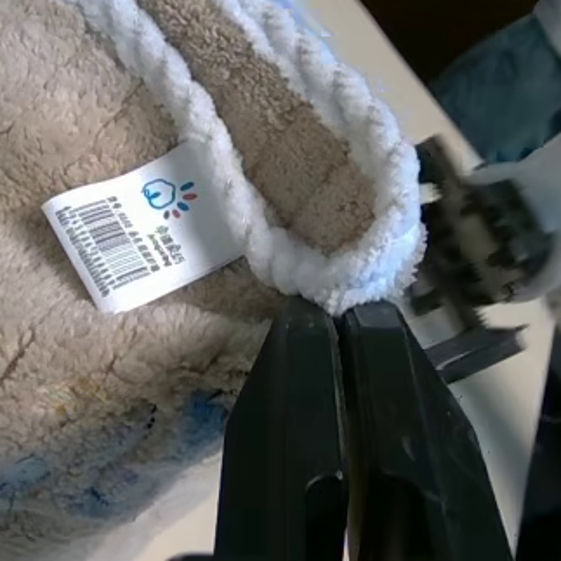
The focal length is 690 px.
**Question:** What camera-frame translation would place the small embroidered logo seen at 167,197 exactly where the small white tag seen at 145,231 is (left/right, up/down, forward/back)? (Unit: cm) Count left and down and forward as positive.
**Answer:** [0.6, 0.9, 0.0]

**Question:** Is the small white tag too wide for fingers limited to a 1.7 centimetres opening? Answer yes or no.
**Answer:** Yes

